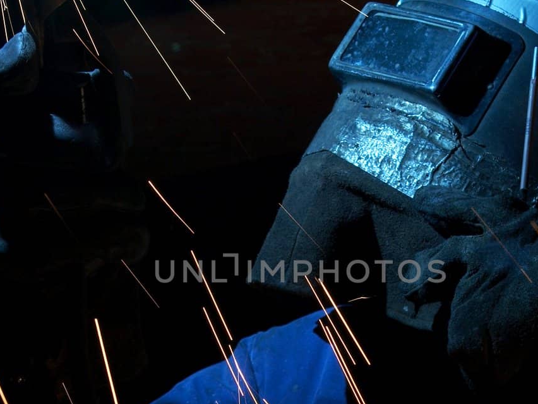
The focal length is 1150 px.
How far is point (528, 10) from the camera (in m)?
0.908
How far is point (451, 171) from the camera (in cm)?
86.6
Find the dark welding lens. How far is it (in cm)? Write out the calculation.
Position in the image: (427, 59)
Edges: (346, 43), (501, 73)
Span in pixels = sqrt((501 - 346)^2 + (73 - 43)^2) = 158 px
Physical span: about 12.1 cm
Distance from the camera = focal length * physical span / span in pixels = 1150 * 12.1 / 158 = 88.1 cm
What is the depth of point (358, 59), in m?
0.935
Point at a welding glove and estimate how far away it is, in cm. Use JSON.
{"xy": [52, 138], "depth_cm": 82.2}
